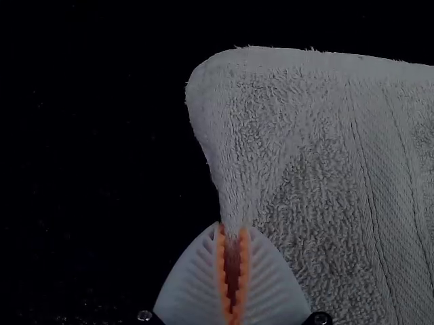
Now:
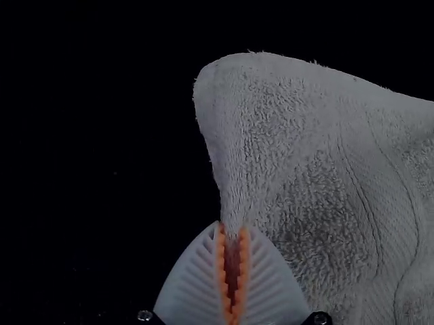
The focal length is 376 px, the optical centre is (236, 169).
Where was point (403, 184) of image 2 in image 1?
out of view
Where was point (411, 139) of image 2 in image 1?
out of view
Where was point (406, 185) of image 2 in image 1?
out of view
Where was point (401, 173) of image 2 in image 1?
out of view
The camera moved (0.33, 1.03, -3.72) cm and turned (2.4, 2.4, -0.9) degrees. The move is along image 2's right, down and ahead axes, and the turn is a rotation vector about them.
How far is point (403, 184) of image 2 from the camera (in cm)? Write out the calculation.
In image 1: out of view, so can't triangulate
Estimated depth ≈ 14.8 cm
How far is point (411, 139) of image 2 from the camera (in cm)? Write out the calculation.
In image 1: out of view, so can't triangulate
Estimated depth ≈ 15.3 cm
